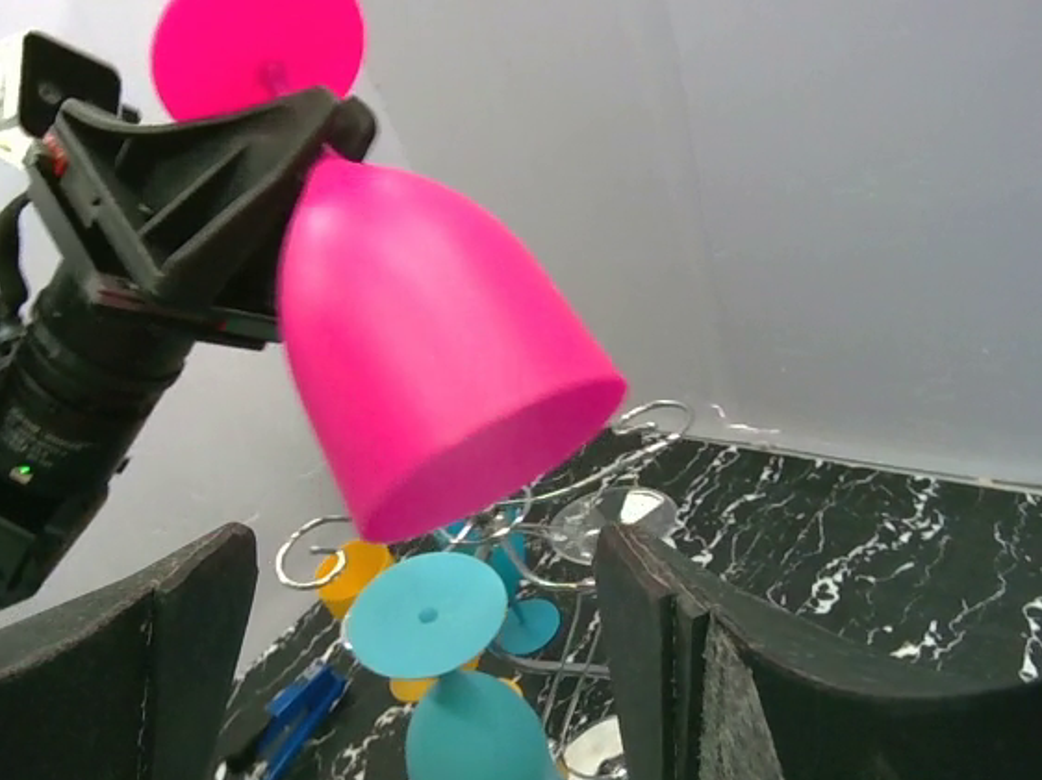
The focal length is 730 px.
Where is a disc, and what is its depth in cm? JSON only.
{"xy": [429, 612], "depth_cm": 33.9}
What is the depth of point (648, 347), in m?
0.928
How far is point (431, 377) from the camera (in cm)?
17.0
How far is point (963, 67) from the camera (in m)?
0.537
